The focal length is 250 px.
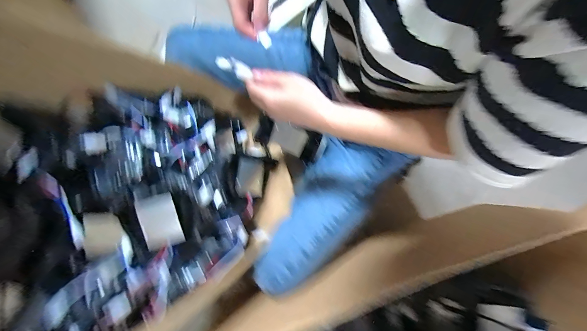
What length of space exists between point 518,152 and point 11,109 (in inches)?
27.85

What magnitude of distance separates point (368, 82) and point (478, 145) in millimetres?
158

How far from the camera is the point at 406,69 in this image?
0.241 meters

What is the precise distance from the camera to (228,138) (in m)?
0.647

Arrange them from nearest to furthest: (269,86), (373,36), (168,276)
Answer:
1. (373,36)
2. (269,86)
3. (168,276)

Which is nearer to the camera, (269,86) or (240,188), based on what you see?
(269,86)

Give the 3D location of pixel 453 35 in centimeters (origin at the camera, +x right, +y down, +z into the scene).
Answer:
(12.1, -9.8, 18.8)

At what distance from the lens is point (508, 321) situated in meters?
0.485

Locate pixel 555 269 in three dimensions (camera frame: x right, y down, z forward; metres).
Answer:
(0.511, 0.203, 0.486)

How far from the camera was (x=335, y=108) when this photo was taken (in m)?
0.302

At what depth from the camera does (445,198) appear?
0.837 metres

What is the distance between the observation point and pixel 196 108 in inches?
21.07

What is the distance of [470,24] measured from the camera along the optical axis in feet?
0.575

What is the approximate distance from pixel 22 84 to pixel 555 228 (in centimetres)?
97.6

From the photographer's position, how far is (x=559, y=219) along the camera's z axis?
1.114ft

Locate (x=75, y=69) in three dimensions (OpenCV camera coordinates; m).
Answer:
(-0.603, -0.265, 0.689)

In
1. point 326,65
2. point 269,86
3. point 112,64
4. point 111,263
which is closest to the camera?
point 269,86

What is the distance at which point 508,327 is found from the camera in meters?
0.480

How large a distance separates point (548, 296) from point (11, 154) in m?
0.998

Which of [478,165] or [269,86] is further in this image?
[269,86]

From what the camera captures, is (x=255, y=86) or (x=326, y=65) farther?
(x=326, y=65)

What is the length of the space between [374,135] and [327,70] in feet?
0.468

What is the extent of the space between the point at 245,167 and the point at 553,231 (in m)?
0.496
